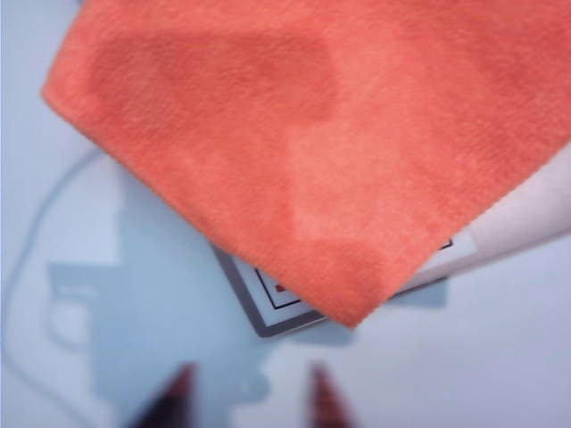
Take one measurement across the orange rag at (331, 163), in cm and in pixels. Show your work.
Physical size ≈ 14.4 cm
Endpoints: (121, 163), (543, 163)
Size in the image = 543 − 121 = 422 px
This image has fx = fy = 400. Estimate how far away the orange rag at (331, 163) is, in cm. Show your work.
Distance = focal length × physical size / size in the image = 400 × 14.4 / 422 = 13.6 cm
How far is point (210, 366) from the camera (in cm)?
20.7
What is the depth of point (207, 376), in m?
0.21
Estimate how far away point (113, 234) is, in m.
0.20
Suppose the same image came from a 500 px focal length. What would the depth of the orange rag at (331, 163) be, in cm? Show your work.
Distance = focal length × physical size / size in the image = 500 × 14.4 / 422 = 17.1 cm
